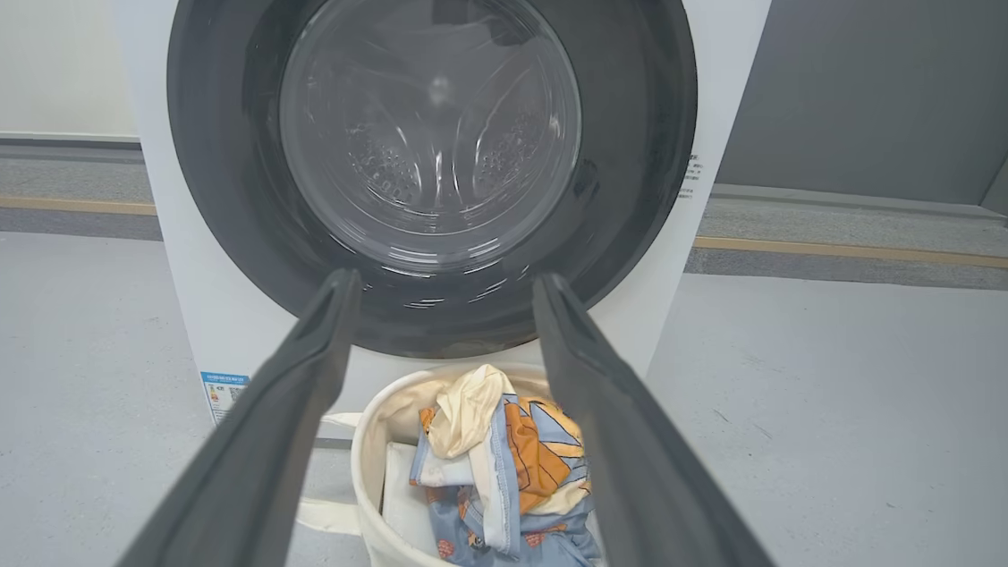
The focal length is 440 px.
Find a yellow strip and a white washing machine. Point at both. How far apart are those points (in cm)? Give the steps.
Yellow strip: pixel (3, 203), depth ≈ 127.9 cm
White washing machine: pixel (436, 94), depth ≈ 47.5 cm
Gap across the image ≈ 139.8 cm
Depth gap = 127.9 - 47.5 = 80.4 cm
Total distance = √(gap across the image² + depth gap²) = √(139.8² + 80.4²) = 161.3 cm
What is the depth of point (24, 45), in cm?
135.2
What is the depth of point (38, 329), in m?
0.921
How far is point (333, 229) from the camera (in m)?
0.539
